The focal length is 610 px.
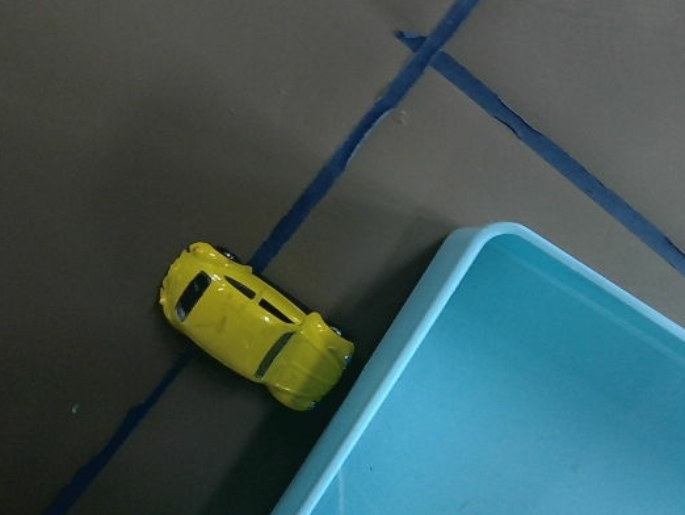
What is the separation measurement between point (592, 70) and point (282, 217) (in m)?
0.182

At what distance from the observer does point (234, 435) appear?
0.347 m

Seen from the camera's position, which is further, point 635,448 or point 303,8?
point 635,448

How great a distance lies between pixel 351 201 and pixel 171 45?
0.415ft

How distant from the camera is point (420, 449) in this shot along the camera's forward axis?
34.4 cm

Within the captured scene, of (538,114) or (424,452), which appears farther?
(424,452)

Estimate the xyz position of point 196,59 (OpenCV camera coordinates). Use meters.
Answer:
(-0.078, -0.105, 0.322)

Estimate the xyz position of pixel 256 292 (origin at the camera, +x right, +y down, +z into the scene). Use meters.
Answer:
(-0.043, 0.017, 0.306)

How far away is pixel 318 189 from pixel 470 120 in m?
0.090

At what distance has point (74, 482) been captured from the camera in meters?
0.353

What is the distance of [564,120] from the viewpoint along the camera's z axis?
0.320 meters

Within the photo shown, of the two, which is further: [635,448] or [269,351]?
[635,448]

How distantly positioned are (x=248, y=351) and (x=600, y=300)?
0.190 meters

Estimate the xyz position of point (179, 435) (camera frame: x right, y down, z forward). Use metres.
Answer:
(-0.092, 0.101, 0.348)

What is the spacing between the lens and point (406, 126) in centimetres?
32.2

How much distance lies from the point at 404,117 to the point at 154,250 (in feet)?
0.507

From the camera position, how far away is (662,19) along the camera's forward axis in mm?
312

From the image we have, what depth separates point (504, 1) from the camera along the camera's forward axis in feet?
1.026

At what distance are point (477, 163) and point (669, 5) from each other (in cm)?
12.9

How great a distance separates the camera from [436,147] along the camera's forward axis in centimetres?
32.3

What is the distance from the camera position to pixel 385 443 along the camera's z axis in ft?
1.131
